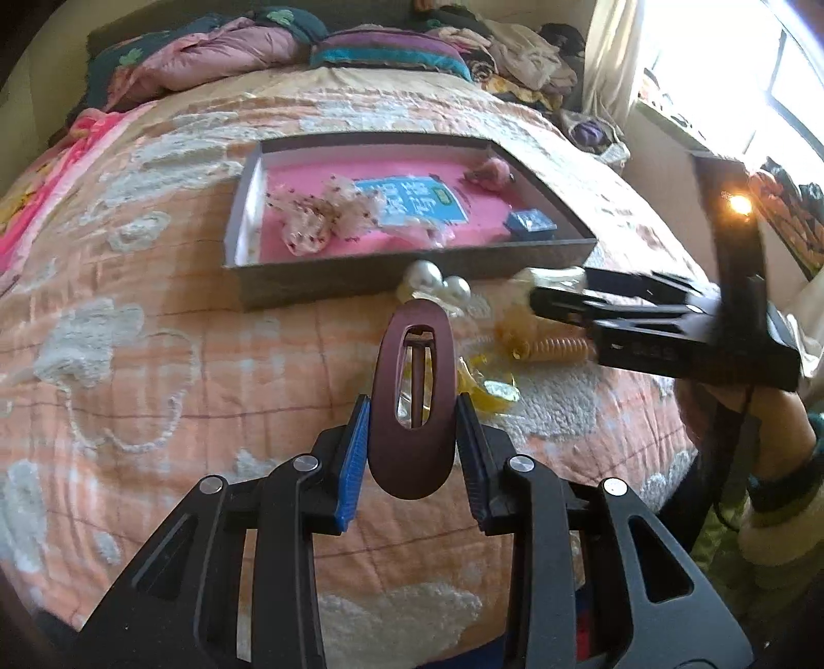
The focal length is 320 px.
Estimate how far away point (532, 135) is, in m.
0.538
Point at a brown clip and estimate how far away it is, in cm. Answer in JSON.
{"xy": [410, 461], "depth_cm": 10.4}
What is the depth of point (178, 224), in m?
0.232
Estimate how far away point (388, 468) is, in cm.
10.3
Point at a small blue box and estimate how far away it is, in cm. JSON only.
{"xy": [528, 226], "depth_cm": 25.4}
